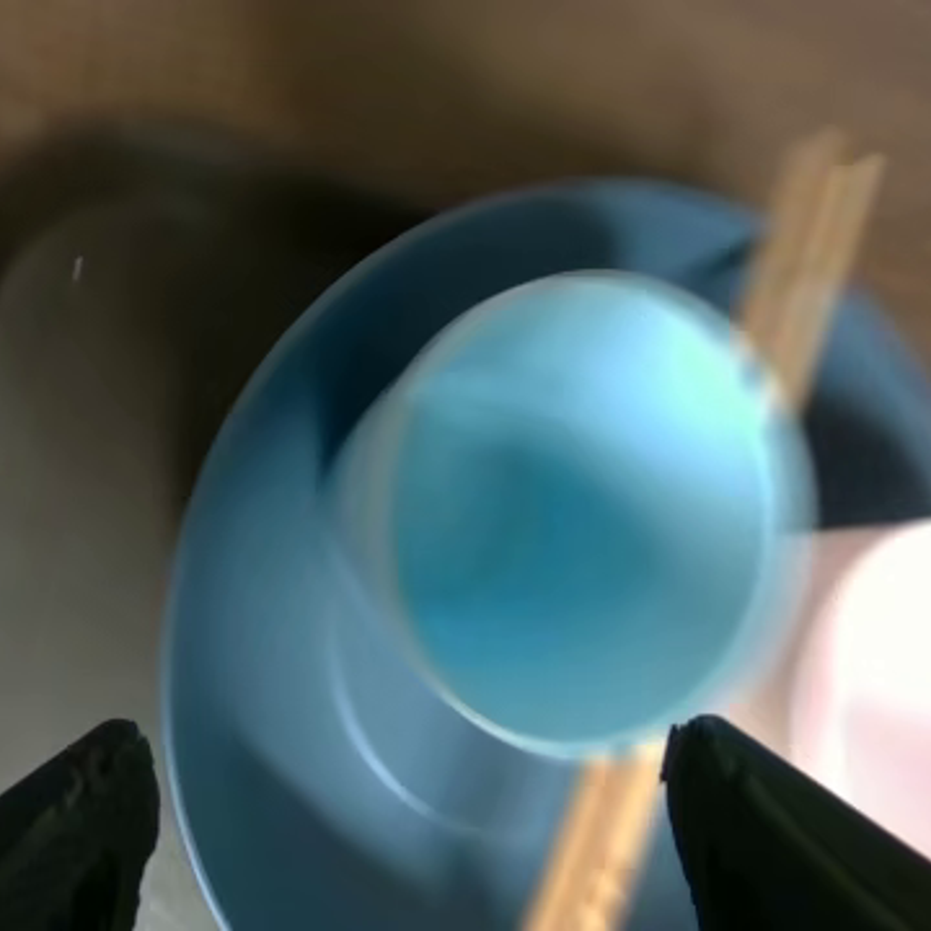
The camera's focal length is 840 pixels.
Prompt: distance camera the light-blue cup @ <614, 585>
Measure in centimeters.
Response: about 17.2 cm

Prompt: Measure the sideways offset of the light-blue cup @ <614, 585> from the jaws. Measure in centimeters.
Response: right by 4.4 cm

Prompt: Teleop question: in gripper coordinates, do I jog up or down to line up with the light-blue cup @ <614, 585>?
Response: down

